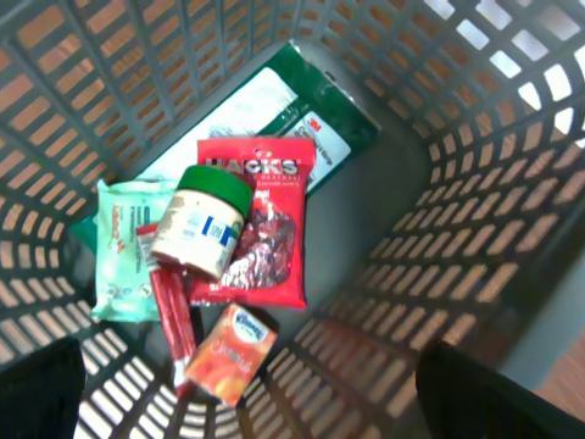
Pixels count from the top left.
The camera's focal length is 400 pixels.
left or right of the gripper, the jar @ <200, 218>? left
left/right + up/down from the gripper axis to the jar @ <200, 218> 3.8cm to the left / 6.5cm down
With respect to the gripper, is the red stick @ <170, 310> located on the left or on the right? left
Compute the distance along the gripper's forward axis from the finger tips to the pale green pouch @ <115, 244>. 24.1cm
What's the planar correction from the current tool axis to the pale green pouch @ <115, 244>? 12.1cm to the left / 10.6cm down
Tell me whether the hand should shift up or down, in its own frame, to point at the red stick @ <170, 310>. down
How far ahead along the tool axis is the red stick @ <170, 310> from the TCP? 21.2cm
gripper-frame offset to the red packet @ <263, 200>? 1.4cm to the right / 7.5cm down / 27.0cm forward
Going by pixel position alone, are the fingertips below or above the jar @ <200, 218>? below
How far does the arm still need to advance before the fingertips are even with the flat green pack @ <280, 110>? 35.7cm
